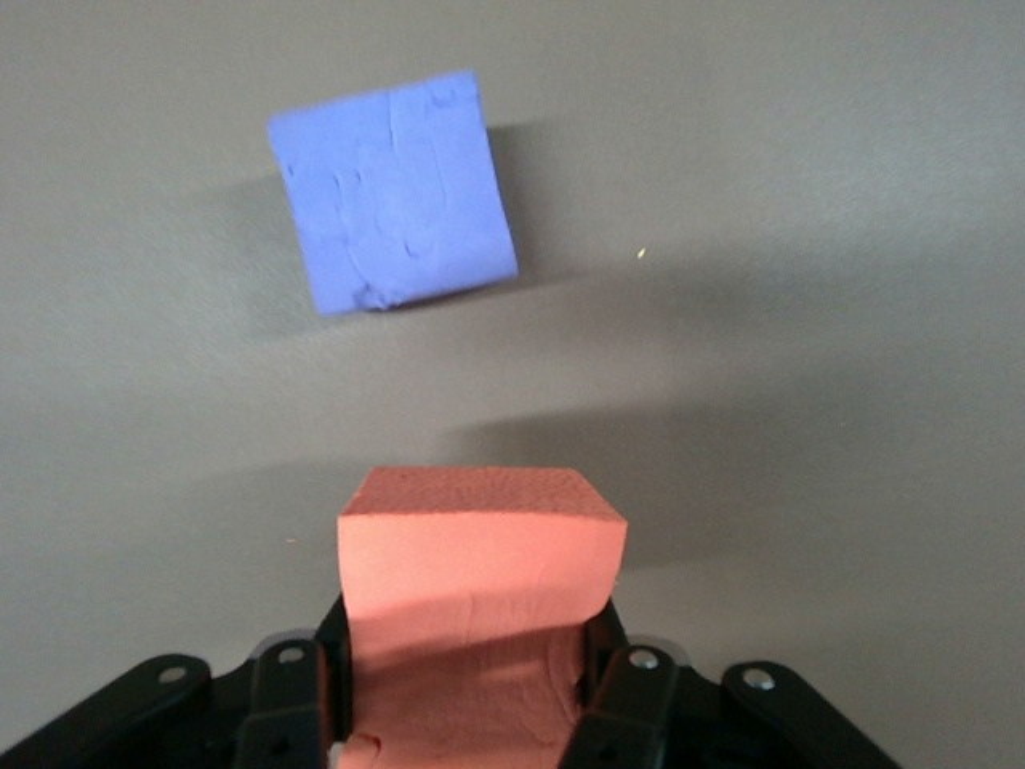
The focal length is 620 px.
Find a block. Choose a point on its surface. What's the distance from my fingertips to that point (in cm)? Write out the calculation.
Where the fingertips would meet: pixel (478, 626), depth ~ 16.4 cm
Block: pixel (386, 169), depth ~ 18.1 cm
Ahead = object depth - fingertip depth = 18.1 - 16.4 = 1.7 cm
Right of the fingertips ~ -2.8 cm
Down from the fingertips ~ -12.7 cm
Total distance = sqrt(ahead**2 + right**2 + down**2) = sqrt(1.7**2 + (-2.8)**2 + (-12.7)**2) = 13.1 cm
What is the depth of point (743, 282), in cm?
24.5
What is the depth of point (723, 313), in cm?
24.7
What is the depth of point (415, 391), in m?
0.248
